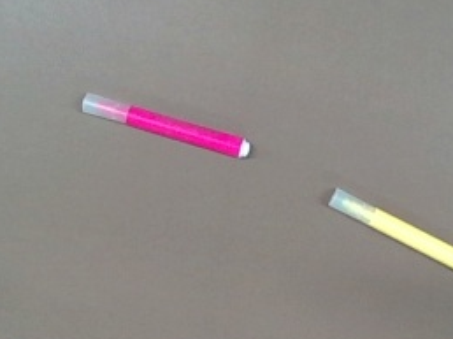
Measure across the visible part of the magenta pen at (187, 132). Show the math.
True size ≈ 13.6 cm
Endpoints: (82, 101), (249, 150)
Size in the image = sqrt((249 - 82)^2 + (150 - 101)^2) = 174 px
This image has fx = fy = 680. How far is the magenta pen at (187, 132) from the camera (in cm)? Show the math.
Distance from the camera = focal length * true size / size in the image = 680 * 13.6 / 174 = 53.1 cm
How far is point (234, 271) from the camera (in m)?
0.556
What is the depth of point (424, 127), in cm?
53.3
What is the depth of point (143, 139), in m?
0.538
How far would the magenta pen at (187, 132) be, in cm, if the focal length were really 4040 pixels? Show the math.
Distance from the camera = focal length * true size / size in the image = 4040 * 13.6 / 174 = 315.8 cm
